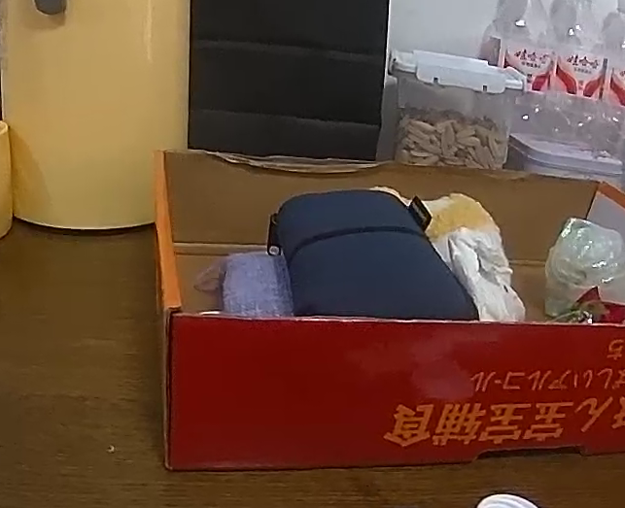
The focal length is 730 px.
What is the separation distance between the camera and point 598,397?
0.976ft

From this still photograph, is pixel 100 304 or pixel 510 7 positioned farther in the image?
pixel 510 7

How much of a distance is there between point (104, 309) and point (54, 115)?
156mm

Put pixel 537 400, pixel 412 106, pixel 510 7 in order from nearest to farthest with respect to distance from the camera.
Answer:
1. pixel 537 400
2. pixel 412 106
3. pixel 510 7

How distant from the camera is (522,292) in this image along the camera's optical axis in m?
0.48

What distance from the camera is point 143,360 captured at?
346 millimetres

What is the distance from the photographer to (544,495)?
0.28 meters

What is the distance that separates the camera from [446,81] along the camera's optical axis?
1.981 ft

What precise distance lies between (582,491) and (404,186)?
0.25 m

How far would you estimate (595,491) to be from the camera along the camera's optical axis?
0.29 m

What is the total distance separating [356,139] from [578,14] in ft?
0.99

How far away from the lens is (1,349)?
0.34 metres

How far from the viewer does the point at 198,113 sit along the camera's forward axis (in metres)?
0.62

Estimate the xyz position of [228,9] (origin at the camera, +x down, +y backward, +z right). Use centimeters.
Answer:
(-21.0, -59.6, -6.4)

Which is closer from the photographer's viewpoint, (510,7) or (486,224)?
(486,224)

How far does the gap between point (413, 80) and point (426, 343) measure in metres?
0.39

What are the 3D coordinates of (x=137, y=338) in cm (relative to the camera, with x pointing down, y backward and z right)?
(4.3, -36.5, -9.0)

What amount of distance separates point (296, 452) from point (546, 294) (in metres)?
0.24

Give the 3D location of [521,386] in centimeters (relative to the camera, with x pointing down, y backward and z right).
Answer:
(5.1, -28.4, 8.6)

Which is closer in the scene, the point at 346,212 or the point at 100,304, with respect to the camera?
the point at 346,212

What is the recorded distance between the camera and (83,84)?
460 mm

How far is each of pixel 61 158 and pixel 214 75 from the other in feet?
0.61

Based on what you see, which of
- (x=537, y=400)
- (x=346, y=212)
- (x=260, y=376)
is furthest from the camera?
(x=346, y=212)
